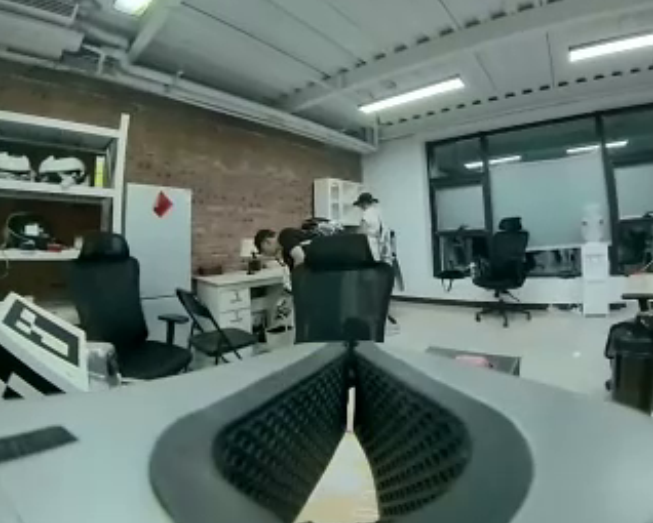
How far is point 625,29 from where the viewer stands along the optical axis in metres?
1.616

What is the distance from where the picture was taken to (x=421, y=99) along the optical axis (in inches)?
145.89

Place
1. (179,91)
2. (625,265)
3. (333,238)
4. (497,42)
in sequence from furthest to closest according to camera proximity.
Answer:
1. (625,265)
2. (179,91)
3. (497,42)
4. (333,238)

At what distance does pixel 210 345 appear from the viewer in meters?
2.135

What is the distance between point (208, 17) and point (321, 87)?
1.545 meters

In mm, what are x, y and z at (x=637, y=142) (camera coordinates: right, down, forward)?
(3991, -1308, 2674)

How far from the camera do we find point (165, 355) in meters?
1.892

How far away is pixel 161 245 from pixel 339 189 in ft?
8.731

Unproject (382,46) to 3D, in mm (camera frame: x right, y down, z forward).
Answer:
(524, -2050, 2481)

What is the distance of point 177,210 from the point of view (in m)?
2.427

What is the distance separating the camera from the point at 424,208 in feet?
15.029

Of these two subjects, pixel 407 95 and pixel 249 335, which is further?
pixel 407 95

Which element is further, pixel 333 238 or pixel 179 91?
pixel 179 91

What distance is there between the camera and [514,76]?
2886 millimetres

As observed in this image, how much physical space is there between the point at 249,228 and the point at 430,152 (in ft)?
9.956

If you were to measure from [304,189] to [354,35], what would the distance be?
7.418ft

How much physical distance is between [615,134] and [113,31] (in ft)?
18.900

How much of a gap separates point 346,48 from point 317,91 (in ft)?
2.626

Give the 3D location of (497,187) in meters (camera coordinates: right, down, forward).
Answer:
(2.464, -0.987, 3.981)

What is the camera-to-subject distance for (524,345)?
2664mm

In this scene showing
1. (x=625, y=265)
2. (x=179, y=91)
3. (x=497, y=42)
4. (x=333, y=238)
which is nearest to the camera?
(x=333, y=238)

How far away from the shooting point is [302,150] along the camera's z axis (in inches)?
165.02

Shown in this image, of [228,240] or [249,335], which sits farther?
[228,240]
